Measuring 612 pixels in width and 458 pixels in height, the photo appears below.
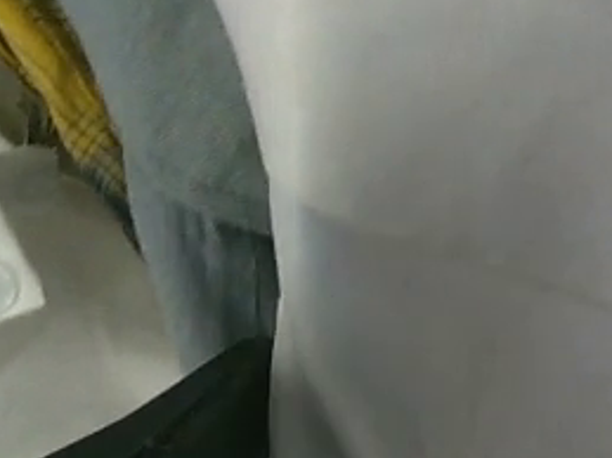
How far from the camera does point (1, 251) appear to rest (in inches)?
8.61

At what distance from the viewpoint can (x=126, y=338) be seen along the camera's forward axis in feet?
0.894

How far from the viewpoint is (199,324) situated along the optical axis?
6.58 inches

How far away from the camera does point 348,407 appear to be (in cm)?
13.9

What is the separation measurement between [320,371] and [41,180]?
0.455ft

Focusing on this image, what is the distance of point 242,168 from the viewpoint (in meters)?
0.157

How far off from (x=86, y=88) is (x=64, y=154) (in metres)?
0.027

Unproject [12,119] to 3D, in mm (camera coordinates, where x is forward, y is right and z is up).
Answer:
(265, -78, 30)

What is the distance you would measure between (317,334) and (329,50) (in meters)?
0.040

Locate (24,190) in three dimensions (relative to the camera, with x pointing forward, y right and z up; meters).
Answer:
(0.246, -0.070, 0.010)

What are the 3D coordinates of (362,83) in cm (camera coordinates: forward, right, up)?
(12.9, 0.8, 2.0)

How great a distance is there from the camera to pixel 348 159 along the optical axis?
0.431 ft

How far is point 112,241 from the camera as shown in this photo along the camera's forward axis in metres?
0.265

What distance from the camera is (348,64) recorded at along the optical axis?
127 millimetres

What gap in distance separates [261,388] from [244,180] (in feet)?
0.127

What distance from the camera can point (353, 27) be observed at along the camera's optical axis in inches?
4.97

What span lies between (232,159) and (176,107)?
12 millimetres

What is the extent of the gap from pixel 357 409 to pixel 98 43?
0.235ft
